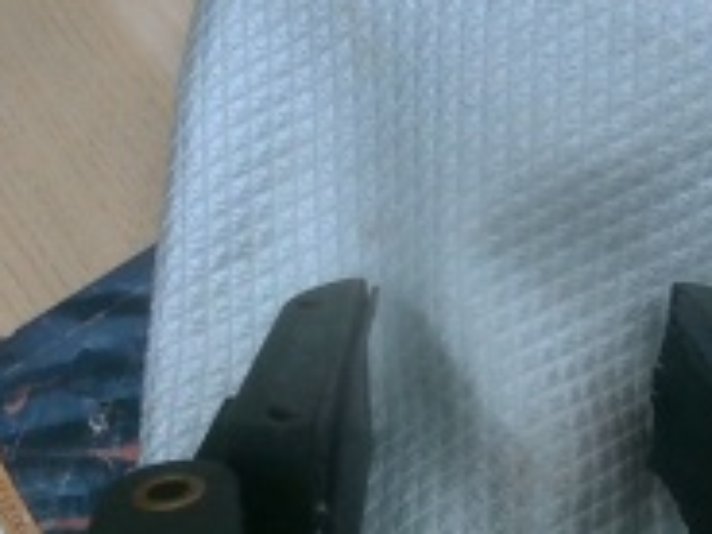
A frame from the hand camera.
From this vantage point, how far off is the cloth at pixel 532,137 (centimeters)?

It's roughly 9.5 cm from the lens.

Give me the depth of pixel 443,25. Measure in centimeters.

Roughly 9.9 cm from the viewpoint.

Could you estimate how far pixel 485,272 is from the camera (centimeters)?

Close to 9.4 cm.

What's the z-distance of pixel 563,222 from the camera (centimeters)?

Pixel 563,222 sits about 9.3 cm away.

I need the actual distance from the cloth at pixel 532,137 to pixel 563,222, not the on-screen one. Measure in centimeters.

Best guess: 1.0 cm.

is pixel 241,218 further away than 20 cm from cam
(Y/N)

N

